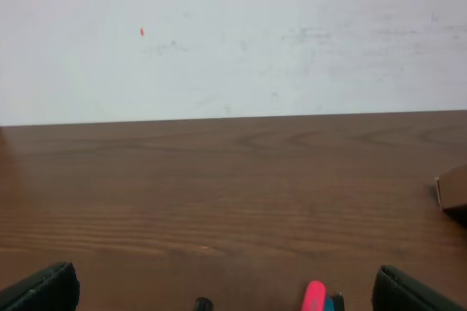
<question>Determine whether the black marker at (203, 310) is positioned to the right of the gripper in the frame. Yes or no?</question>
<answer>No</answer>
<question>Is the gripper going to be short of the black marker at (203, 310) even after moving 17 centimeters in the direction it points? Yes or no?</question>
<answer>No</answer>
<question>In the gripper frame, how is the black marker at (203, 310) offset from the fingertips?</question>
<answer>1.5 centimeters left; 14.4 centimeters down; 10.9 centimeters forward</answer>
